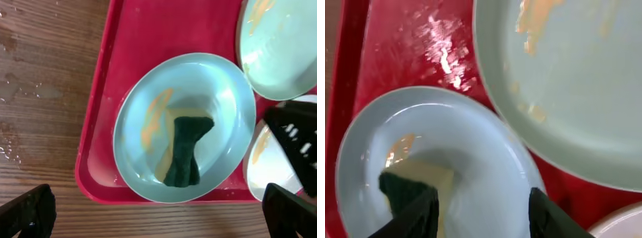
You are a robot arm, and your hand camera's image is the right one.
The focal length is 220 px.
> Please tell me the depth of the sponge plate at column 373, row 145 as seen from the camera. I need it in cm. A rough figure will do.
~20 cm
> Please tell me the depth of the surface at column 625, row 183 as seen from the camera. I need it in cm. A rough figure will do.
~13 cm
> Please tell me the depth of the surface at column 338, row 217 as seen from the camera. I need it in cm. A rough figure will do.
~22 cm
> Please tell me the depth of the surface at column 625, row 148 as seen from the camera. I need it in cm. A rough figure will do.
~14 cm
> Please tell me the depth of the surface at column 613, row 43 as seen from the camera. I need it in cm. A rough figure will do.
~13 cm
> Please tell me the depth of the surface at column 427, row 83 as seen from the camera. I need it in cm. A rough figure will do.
~18 cm
